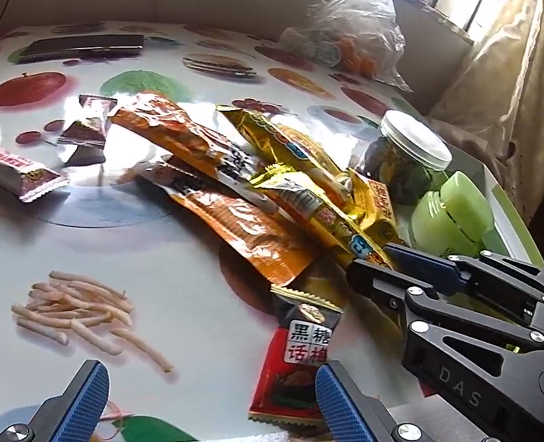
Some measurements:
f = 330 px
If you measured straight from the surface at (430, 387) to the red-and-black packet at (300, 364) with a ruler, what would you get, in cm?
5.8 centimeters

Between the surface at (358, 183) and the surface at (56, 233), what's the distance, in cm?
21.0 centimeters

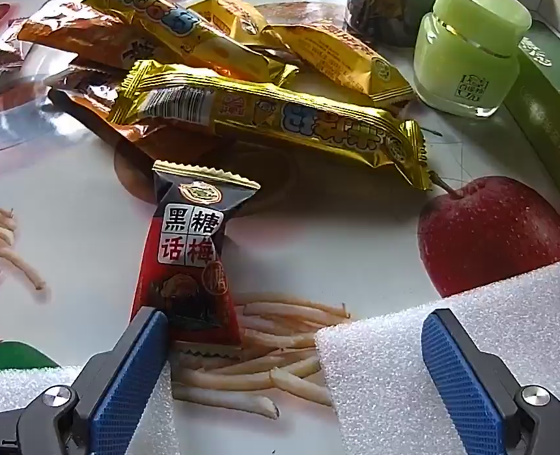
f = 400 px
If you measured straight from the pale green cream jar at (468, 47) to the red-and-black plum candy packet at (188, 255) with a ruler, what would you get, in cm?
15.1 centimeters

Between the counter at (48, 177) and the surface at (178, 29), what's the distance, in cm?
9.2 centimeters

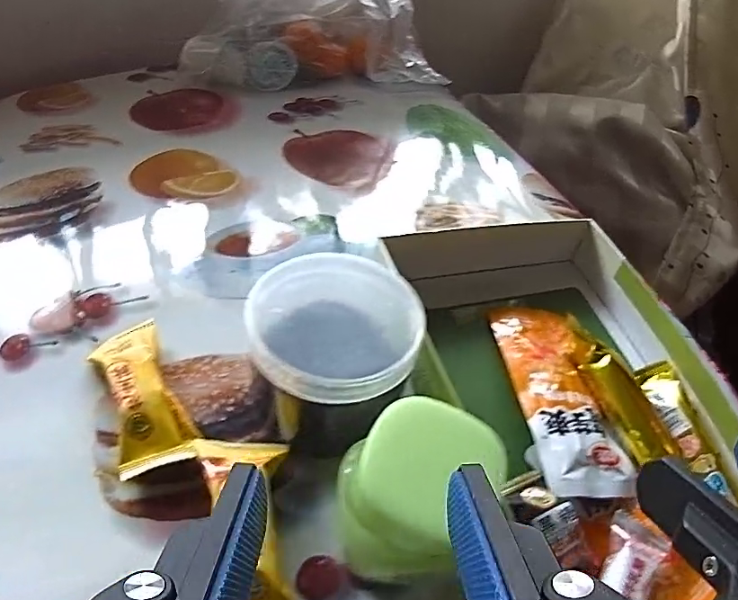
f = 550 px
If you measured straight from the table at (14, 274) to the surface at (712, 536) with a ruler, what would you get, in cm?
35.2 centimeters

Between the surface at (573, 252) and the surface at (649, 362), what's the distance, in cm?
9.0 centimeters

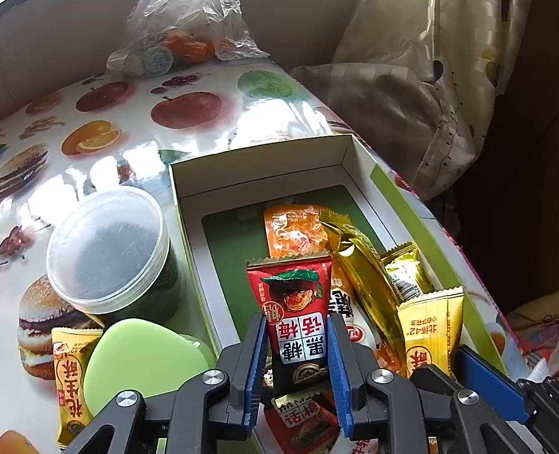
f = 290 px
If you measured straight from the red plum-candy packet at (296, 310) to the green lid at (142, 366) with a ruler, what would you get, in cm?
6.7 centimeters

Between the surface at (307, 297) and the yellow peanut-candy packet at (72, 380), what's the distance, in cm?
13.7 centimeters

